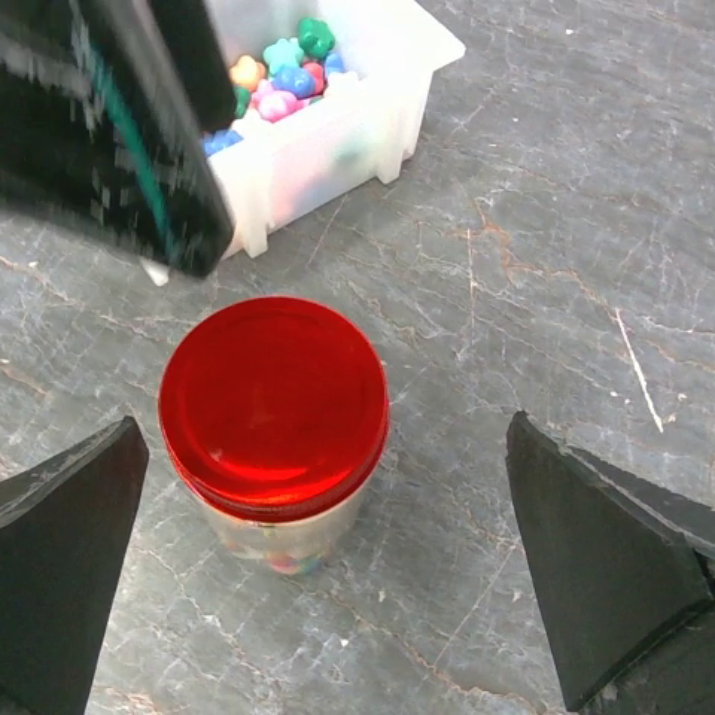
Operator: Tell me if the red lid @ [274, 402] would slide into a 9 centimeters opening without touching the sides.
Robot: yes
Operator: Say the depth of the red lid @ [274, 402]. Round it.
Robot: about 7 inches
